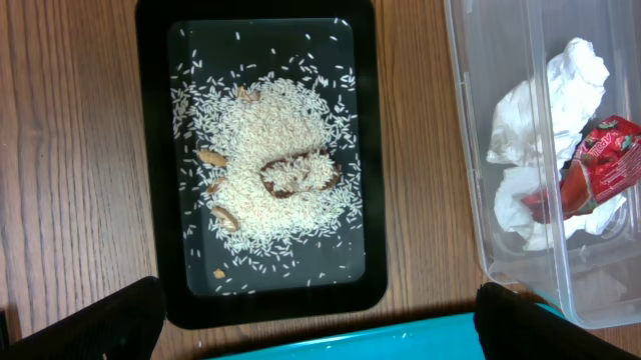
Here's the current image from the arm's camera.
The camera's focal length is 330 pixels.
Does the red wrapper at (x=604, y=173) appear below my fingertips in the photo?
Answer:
no
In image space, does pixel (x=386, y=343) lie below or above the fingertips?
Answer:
below
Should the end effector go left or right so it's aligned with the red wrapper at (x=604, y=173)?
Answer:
right
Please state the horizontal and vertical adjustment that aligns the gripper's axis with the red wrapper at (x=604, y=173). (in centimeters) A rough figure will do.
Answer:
right 27 and down 5
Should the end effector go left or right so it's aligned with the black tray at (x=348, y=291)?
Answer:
right
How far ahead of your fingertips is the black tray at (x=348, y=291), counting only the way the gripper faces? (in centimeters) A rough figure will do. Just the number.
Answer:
16
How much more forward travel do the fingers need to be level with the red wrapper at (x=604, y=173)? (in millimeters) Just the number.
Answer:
204
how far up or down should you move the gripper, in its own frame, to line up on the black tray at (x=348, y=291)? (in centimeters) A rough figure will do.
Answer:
down 16
